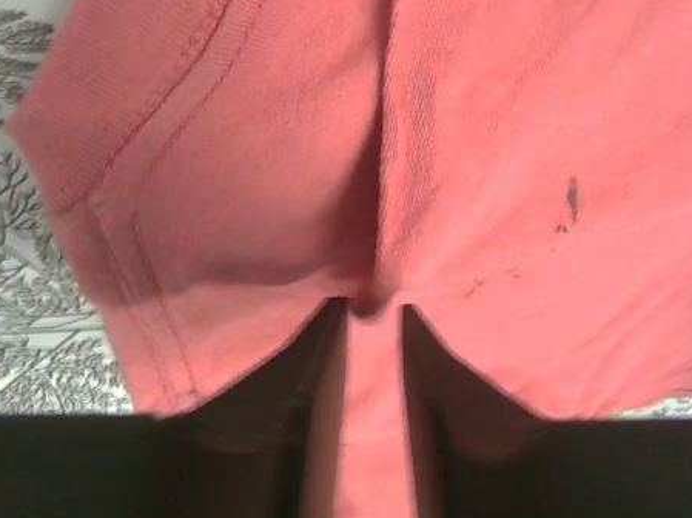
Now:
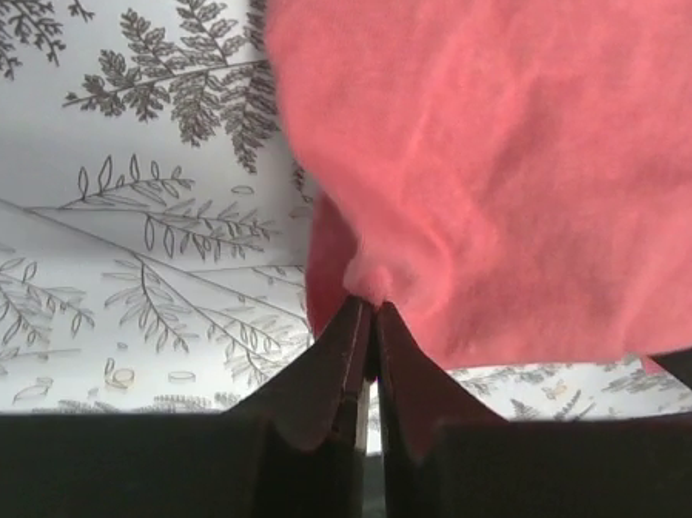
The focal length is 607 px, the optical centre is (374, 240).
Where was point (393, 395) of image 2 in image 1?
on the gripper
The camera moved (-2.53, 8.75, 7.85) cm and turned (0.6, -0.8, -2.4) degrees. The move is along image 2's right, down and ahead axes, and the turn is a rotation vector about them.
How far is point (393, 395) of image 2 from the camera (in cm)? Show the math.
Same point in image 1: it moves with the camera, so can't triangulate
Depth by eye ≈ 8.7 cm
